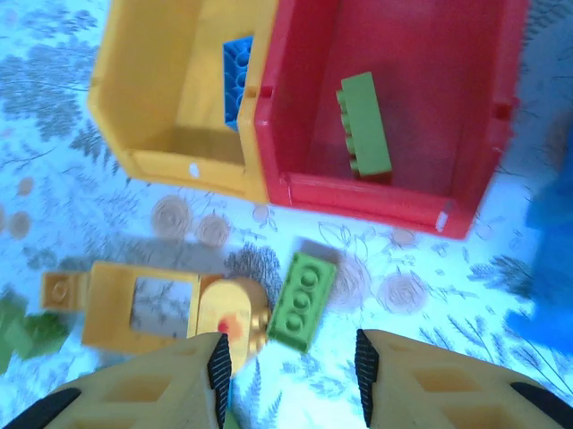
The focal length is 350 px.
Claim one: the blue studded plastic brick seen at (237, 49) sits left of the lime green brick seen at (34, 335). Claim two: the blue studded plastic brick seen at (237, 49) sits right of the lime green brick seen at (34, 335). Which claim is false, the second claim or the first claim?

the first claim

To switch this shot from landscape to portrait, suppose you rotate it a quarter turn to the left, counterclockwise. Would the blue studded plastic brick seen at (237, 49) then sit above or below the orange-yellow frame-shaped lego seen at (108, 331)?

above

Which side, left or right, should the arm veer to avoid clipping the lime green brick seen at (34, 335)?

right

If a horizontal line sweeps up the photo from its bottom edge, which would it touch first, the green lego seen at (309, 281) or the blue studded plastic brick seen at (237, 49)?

the green lego

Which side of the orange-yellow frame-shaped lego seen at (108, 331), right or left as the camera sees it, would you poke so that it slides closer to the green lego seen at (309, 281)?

left

